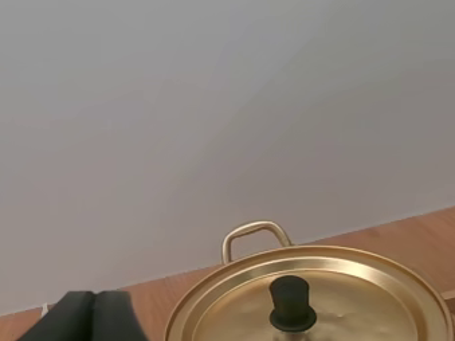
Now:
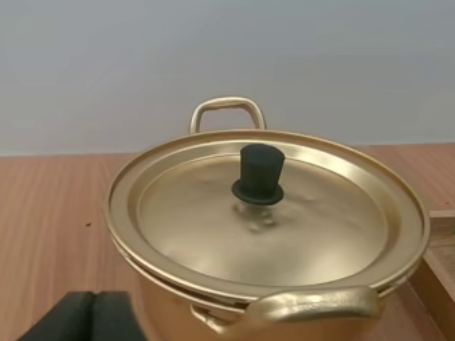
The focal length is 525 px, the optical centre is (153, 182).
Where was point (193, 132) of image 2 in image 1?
[227, 262]
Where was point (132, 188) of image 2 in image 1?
[183, 333]
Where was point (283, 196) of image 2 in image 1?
[317, 318]
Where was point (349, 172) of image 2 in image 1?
[373, 276]
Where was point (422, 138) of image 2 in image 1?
[442, 205]
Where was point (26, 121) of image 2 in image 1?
[76, 267]
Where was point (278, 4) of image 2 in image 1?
[276, 122]
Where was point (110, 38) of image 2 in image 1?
[136, 182]
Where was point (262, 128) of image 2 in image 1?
[287, 245]
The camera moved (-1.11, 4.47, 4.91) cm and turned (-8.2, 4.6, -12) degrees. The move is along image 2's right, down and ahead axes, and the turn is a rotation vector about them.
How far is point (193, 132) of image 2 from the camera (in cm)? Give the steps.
Same point in image 1: (227, 262)
Lens distortion: small
Without the rotation = (227, 262) rotated by (8.2, -4.6, 12) degrees = (174, 195)
Disparity in y = 195 - 132 = 63 px
Pixels from centre = 195 - 182 = 13 px
Depth = (focal length × move down - pixels from centre × move ahead) / disparity = (525 × 4.47 - 13 × 4.91) / 63 = (2346.75 - 63.83) / 63 = 2282.92 / 63 = 36.2 cm
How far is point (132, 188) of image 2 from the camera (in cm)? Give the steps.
Same point in image 1: (183, 333)
Lens distortion: small
Without the rotation = (183, 333) rotated by (8.2, -4.6, 12) degrees = (117, 253)
Disparity in y = 253 - 188 = 65 px
Pixels from centre = 253 - 182 = 71 px
Depth = (focal length × move down - pixels from centre × move ahead) / disparity = (525 × 4.47 - 71 × 4.91) / 65 = (2346.75 - 348.61) / 65 = 1998.14 / 65 = 30.7 cm
